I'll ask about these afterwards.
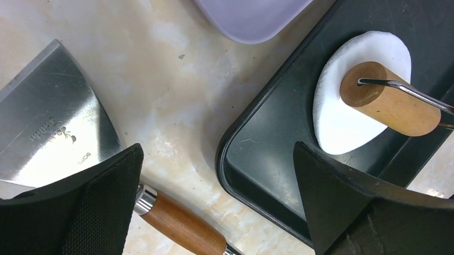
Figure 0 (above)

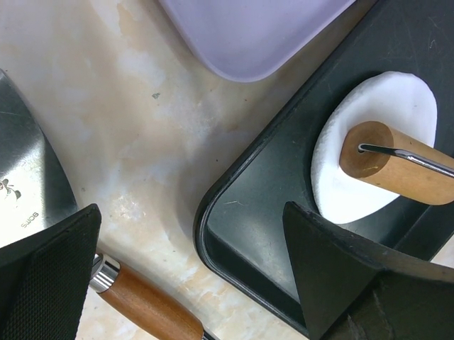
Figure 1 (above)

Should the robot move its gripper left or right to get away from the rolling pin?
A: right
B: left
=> B
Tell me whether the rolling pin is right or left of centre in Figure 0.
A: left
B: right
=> B
